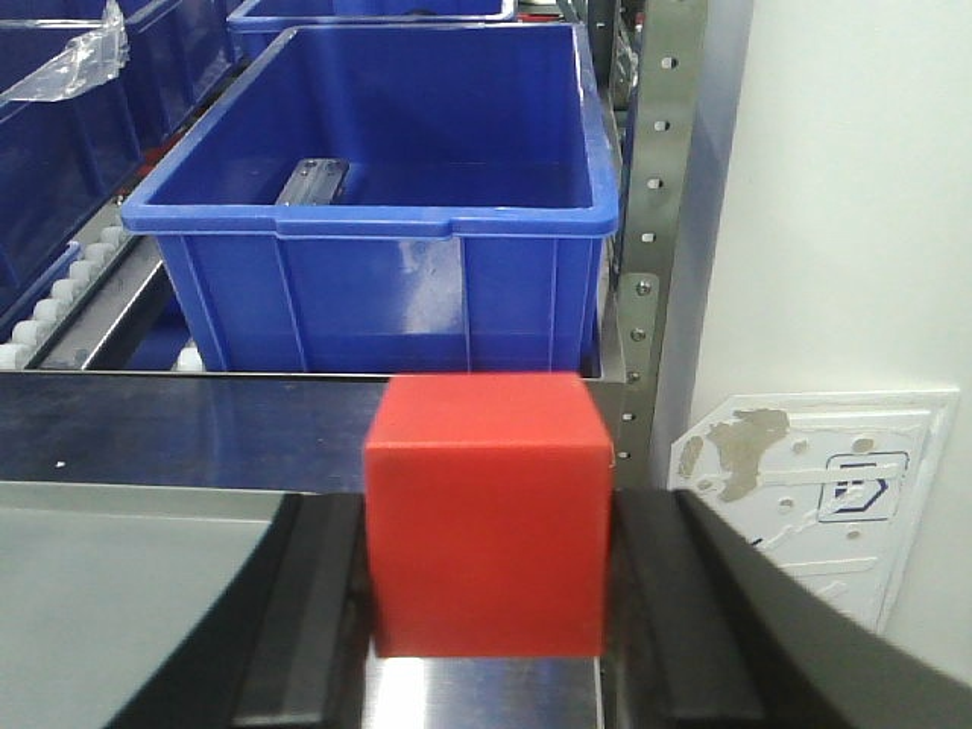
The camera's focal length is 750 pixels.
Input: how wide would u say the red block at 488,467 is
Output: 3.2 cm
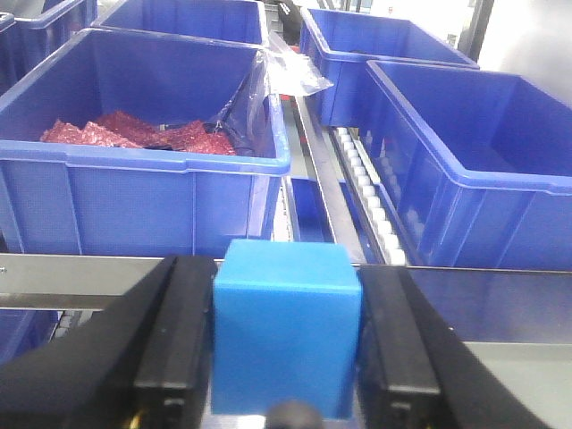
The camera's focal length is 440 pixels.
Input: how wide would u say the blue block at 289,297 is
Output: 3.3 cm
